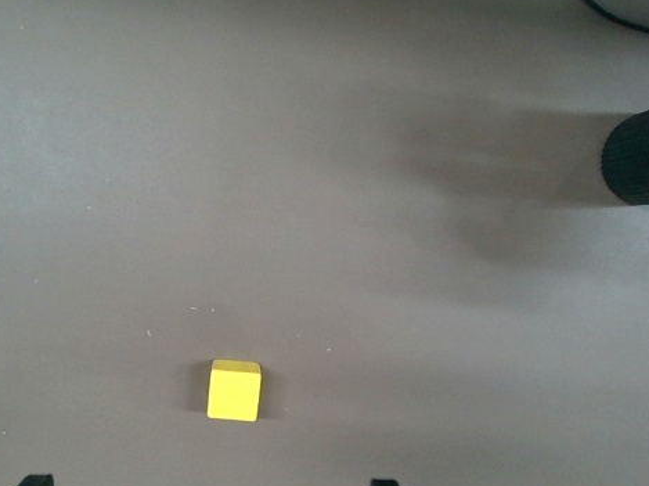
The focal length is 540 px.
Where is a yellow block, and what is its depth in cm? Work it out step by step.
Pixel: (235, 381)
Endpoints: (209, 388), (260, 392)
Size in pixels = √((260 - 209)² + (392 - 388)²) = 51 px
Physical size ≈ 5.0 cm
Distance = focal length × physical size / size in pixels = 540 × 5.0 / 51 = 52.9 cm
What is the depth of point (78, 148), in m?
0.55
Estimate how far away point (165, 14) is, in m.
0.53
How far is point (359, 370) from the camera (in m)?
0.58
